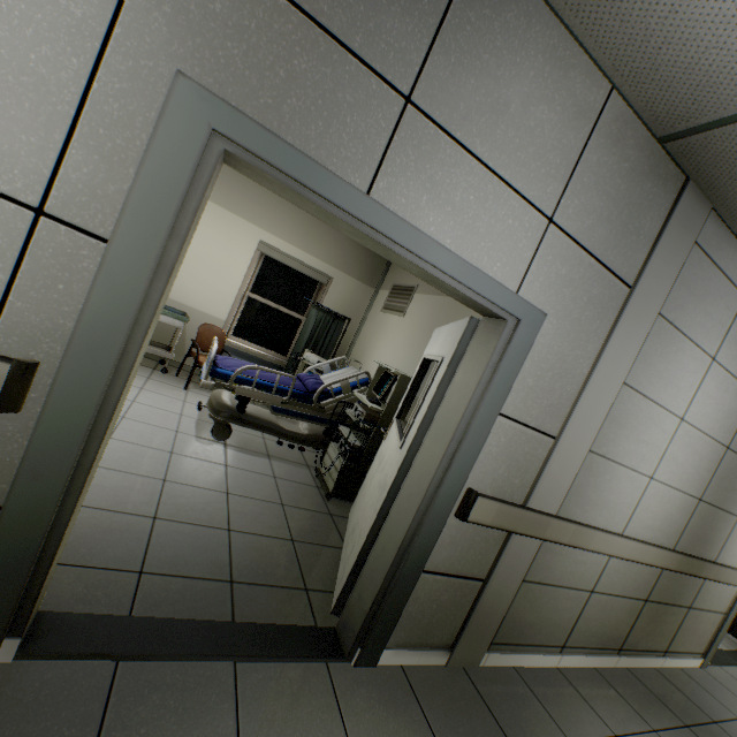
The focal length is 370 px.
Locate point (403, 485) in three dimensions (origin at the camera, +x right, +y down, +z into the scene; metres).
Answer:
(0.20, 0.68, 2.14)

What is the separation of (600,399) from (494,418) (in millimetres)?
816

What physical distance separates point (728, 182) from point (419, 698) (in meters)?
3.32

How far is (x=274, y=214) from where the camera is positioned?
597cm

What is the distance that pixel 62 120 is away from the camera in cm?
112

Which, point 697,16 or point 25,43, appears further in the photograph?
point 697,16

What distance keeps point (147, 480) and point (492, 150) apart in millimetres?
3126

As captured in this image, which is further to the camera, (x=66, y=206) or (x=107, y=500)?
(x=107, y=500)

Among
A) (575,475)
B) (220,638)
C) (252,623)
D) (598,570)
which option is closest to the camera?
(220,638)

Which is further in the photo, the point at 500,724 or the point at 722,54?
the point at 500,724

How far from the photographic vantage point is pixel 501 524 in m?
2.19

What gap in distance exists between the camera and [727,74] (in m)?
1.53

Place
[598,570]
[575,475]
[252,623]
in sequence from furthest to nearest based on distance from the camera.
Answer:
[598,570]
[575,475]
[252,623]

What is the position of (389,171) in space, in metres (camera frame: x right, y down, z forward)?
(0.09, -0.81, 1.51)

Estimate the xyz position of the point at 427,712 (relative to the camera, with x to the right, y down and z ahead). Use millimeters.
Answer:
(317, 1837, 1970)

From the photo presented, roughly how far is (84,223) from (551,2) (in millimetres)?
2045

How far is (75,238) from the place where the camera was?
1.19 meters

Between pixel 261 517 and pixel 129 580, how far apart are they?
114 cm

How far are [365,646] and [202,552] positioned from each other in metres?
1.16

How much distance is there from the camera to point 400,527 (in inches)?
80.2

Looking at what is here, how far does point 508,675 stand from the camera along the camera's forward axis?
98.8 inches

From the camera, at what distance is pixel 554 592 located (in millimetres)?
2633

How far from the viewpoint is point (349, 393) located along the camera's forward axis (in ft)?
14.2
